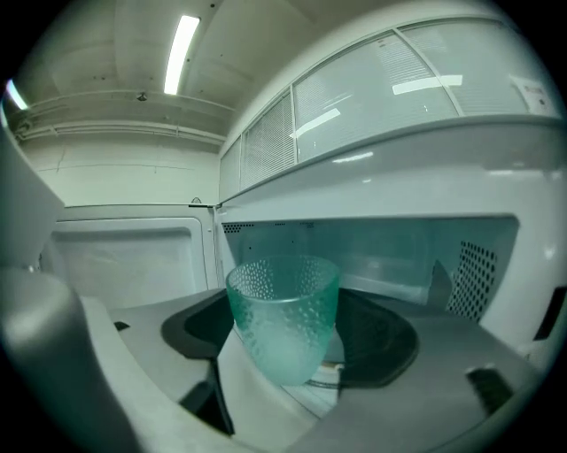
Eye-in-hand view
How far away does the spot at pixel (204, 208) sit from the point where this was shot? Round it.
About 0.20 m.
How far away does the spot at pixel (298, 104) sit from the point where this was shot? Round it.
About 0.97 m.
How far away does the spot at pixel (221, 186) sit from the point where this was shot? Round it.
About 2.55 m.
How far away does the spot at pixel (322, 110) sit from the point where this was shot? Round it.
About 0.80 m.
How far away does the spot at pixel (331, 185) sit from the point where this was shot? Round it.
About 0.06 m.
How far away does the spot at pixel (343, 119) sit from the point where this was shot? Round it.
About 0.69 m.
